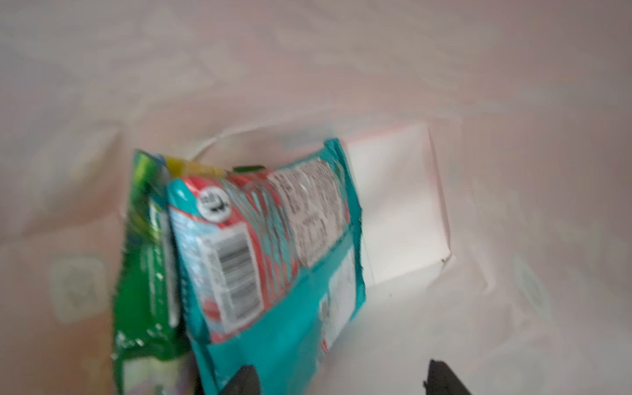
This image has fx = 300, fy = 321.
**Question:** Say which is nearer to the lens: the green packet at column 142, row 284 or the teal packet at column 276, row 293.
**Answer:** The green packet

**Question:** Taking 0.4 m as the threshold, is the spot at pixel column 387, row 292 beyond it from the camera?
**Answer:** No

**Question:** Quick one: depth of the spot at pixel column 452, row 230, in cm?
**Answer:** 23.3 cm

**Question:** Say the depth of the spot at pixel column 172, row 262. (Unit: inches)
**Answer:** 4.2 in

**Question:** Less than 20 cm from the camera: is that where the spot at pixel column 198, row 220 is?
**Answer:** Yes

